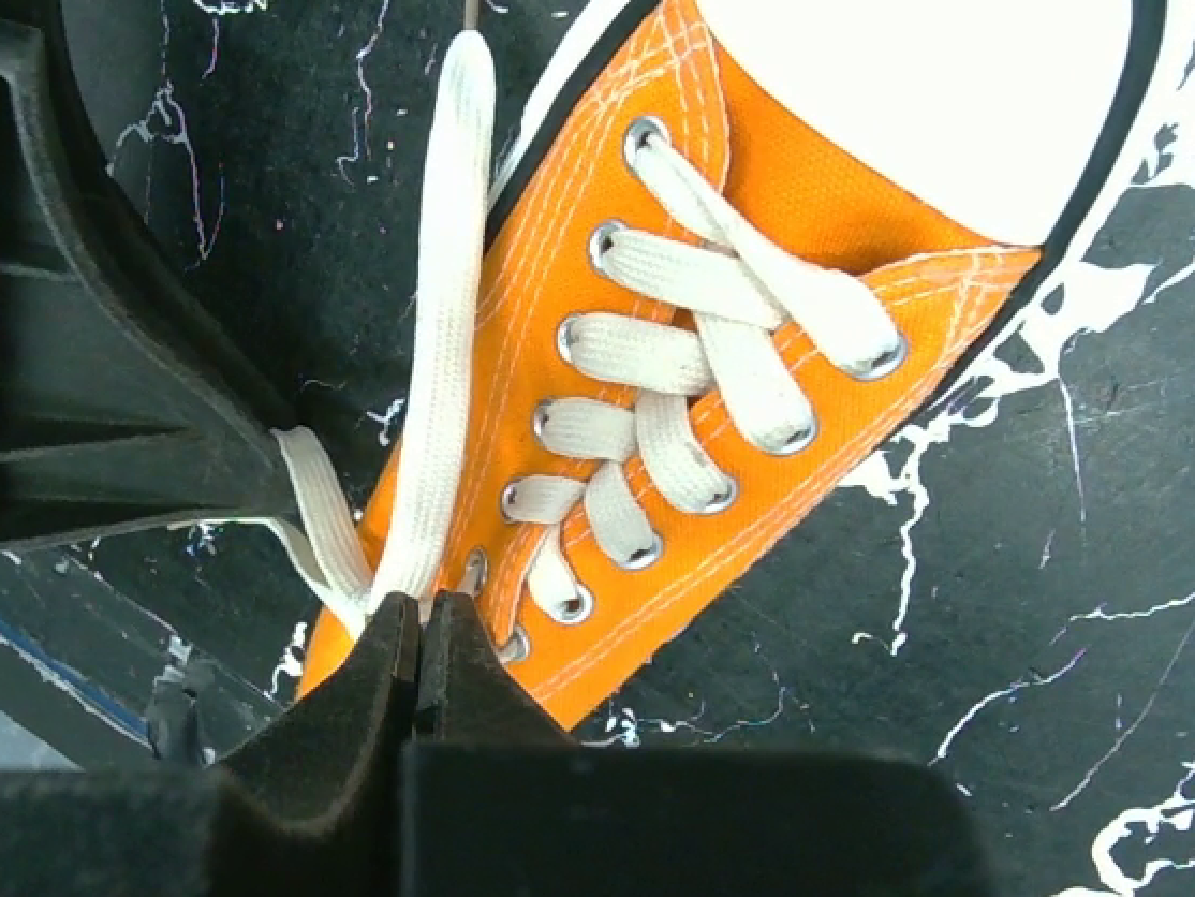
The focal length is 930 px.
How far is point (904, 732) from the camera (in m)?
0.224
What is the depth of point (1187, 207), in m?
0.150
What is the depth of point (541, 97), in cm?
16.0
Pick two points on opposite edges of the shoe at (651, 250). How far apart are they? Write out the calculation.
True size ≈ 10.6 cm
Edge pixels: (457, 45), (854, 465)
Size in the image = sqrt((854 - 457)^2 + (465 - 45)^2) = 578 px
